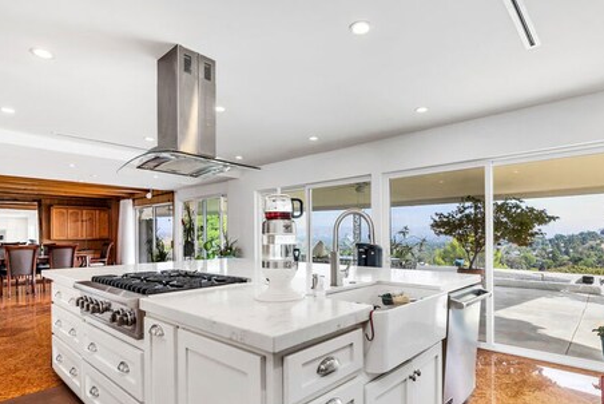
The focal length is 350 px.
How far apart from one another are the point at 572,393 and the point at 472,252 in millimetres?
1559

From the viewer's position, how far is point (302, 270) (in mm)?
2509

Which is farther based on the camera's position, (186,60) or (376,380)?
(186,60)

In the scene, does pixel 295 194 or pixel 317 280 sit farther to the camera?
pixel 295 194

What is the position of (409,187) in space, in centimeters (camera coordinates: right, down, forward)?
(133, -16, 430)

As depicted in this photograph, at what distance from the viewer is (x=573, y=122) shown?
3053 mm

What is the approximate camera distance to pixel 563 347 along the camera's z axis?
311cm

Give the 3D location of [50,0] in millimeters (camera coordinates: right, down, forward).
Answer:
(-1276, -1011, 1936)

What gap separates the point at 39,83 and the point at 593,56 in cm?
406

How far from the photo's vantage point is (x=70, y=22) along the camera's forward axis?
6.96 feet

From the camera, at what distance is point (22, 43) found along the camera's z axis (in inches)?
92.0

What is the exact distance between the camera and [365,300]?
6.70ft

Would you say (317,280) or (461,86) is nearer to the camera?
(317,280)

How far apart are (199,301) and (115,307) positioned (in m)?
0.52

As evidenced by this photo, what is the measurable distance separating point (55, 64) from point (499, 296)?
437cm

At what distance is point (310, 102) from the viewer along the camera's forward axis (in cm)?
334

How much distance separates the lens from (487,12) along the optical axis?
6.46ft

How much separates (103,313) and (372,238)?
55.9 inches

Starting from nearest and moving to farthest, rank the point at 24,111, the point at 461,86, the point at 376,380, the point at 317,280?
the point at 376,380 < the point at 317,280 < the point at 461,86 < the point at 24,111

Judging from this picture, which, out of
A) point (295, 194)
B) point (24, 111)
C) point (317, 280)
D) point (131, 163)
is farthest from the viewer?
point (295, 194)

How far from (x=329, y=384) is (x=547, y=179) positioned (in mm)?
3268

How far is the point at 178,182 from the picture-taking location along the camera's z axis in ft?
23.4

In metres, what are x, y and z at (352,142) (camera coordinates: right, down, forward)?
(0.68, -0.77, 4.73)
